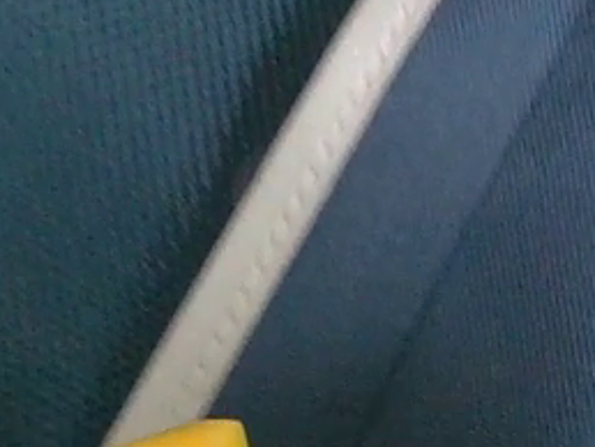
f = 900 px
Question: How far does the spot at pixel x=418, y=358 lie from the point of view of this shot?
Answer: 12.3cm.

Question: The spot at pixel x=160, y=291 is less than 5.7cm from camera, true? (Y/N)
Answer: N.

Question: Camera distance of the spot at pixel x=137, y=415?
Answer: 12.6cm.

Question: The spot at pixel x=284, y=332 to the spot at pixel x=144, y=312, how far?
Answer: 1.9cm.

